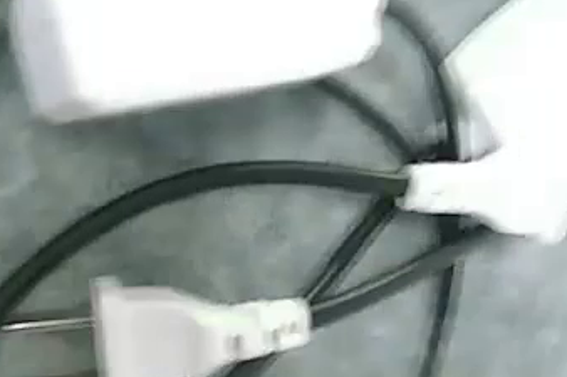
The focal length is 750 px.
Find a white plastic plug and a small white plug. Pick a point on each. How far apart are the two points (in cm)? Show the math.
White plastic plug: at (128, 22), depth ≈ 9.9 cm
Small white plug: at (527, 190), depth ≈ 17.2 cm
Offset in the image plane ≈ 7.8 cm
Depth offset = 17.2 − 9.9 = 7.3 cm
Straight-line distance = √(offset in the image plane² + depth offset²) = √(7.8² + 7.3²) = 10.7 cm
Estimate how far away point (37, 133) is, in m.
0.126
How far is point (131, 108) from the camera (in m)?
0.105
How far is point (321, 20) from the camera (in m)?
0.115
